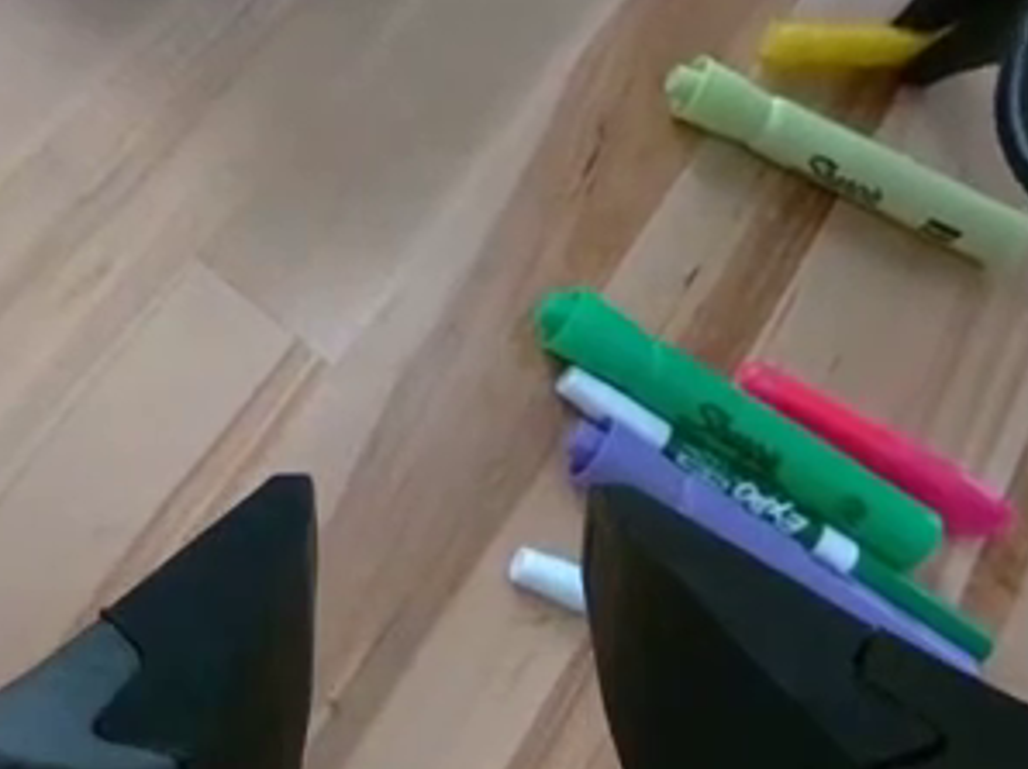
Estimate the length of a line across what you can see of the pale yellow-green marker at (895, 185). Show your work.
True span ≈ 12.1 cm
Edges: (669, 76), (1026, 249)
Span in pixels = √((1026 − 669)² + (249 − 76)²) = 397 px
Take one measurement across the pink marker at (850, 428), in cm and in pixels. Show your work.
True span ≈ 8.3 cm
Edges: (756, 363), (997, 529)
Span in pixels = √((997 − 756)² + (529 − 363)²) = 293 px
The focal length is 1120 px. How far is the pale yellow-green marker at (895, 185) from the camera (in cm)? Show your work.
Depth = focal length × true span / span in pixels = 1120 × 12.1 / 397 = 34.1 cm
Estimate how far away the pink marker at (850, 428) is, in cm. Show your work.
Depth = focal length × true span / span in pixels = 1120 × 8.3 / 293 = 31.7 cm
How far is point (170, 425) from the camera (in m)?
0.259
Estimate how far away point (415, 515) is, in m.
0.270
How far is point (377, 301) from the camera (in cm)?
28.3
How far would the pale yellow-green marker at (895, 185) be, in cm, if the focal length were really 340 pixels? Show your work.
Depth = focal length × true span / span in pixels = 340 × 12.1 / 397 = 10.4 cm
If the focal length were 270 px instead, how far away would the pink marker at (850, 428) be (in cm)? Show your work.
Depth = focal length × true span / span in pixels = 270 × 8.3 / 293 = 7.6 cm
